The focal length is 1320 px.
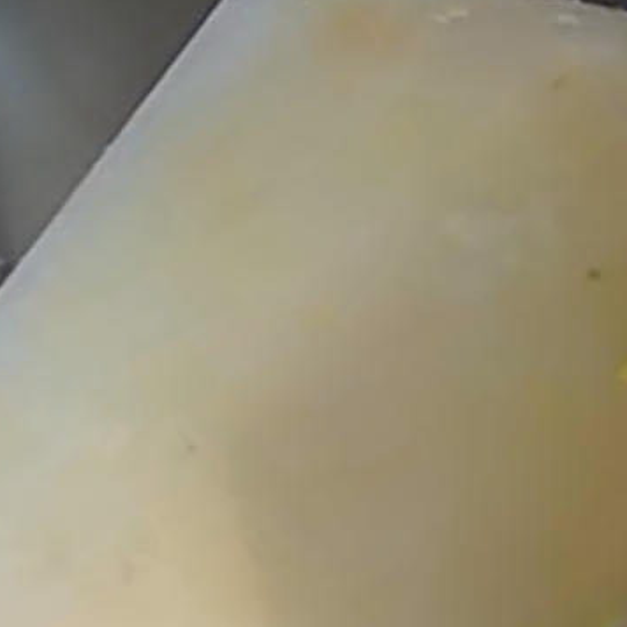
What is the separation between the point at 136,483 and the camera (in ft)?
0.958

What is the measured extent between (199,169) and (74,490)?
11.3 centimetres

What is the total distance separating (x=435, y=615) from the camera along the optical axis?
0.268 meters

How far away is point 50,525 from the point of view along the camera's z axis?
28.4 centimetres

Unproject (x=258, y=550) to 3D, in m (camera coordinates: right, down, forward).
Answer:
(-0.012, 0.051, 0.280)

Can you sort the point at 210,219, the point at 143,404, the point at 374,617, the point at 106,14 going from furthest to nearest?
the point at 106,14 > the point at 210,219 > the point at 143,404 > the point at 374,617

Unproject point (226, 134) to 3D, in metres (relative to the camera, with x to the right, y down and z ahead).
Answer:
(-0.025, -0.051, 0.379)

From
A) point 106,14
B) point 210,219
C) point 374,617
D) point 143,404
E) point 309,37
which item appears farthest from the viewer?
point 106,14

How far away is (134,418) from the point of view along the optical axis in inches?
11.99

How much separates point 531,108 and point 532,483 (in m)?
0.139

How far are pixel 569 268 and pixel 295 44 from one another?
0.397ft

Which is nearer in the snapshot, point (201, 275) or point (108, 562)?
point (108, 562)

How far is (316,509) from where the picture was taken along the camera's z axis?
28.9cm

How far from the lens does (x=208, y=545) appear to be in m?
0.281

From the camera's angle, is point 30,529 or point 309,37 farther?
point 309,37

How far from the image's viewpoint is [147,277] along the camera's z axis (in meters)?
0.336

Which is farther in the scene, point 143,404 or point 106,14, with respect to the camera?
point 106,14

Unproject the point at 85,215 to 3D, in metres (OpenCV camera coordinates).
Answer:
(-0.061, -0.026, 0.352)

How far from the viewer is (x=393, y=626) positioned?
10.51 inches

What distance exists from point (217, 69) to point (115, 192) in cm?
6.2

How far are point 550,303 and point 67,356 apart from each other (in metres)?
0.121

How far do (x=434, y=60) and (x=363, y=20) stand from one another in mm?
29

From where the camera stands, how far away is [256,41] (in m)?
0.409
